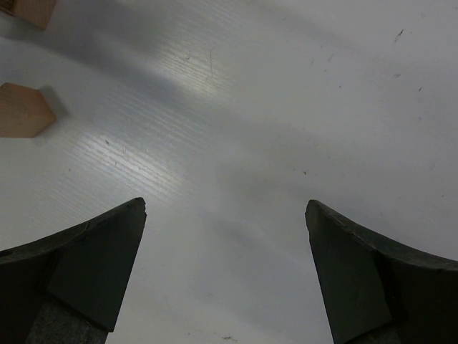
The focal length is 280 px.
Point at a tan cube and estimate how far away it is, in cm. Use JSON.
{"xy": [26, 114], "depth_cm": 20.6}
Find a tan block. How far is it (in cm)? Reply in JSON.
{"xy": [31, 12], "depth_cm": 21.0}
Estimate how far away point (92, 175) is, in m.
0.237
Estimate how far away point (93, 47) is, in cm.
22.6
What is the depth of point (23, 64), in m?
0.232
